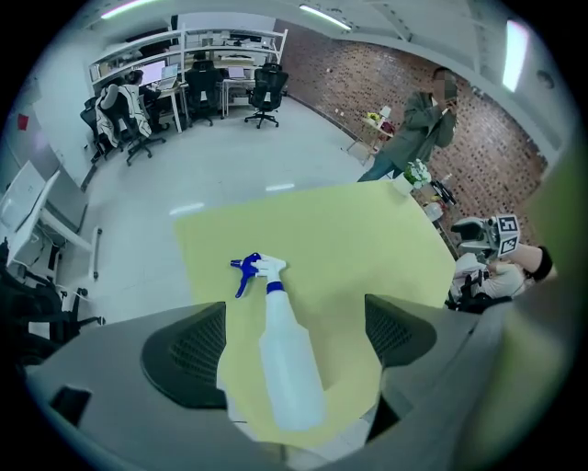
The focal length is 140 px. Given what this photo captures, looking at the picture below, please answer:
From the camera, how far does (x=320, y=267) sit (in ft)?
1.008

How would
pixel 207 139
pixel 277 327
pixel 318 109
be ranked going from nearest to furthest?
1. pixel 277 327
2. pixel 207 139
3. pixel 318 109

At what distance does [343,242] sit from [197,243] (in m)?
0.353

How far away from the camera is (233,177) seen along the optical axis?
1.374 metres

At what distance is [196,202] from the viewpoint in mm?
1115

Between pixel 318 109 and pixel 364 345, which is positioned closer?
pixel 364 345

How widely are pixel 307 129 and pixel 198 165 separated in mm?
2316

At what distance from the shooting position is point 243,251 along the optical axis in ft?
0.934

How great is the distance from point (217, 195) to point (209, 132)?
1455 mm

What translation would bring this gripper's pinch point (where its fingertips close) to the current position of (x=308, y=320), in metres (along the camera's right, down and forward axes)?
(0.017, 0.117, 0.135)

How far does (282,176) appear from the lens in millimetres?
1571

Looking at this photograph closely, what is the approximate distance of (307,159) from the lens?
6.222 ft

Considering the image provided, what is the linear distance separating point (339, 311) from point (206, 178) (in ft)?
5.373

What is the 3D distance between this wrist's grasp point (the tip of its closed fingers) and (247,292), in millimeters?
179

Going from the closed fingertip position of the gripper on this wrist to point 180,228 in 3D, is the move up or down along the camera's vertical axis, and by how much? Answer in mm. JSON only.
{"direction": "up", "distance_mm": 64}

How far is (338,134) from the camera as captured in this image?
289.8 centimetres

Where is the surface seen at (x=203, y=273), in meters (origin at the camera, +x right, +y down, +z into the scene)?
(-0.183, 0.081, 0.242)

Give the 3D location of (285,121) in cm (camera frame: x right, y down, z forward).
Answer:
(-21.6, -237.5, 250.2)

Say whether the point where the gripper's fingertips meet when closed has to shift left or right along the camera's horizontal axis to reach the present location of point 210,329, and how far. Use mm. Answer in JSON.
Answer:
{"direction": "left", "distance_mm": 54}

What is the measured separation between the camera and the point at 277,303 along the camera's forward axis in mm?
206

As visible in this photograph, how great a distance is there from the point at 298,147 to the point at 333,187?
6.462 ft

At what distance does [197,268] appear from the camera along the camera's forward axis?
0.801 feet

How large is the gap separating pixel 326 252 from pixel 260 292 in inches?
6.96

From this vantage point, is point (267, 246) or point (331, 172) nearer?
point (267, 246)

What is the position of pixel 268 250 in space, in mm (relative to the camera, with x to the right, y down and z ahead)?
(-58, 38, 299)

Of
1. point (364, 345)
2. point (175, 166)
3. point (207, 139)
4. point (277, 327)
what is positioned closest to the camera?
point (277, 327)

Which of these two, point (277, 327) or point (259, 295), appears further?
point (259, 295)
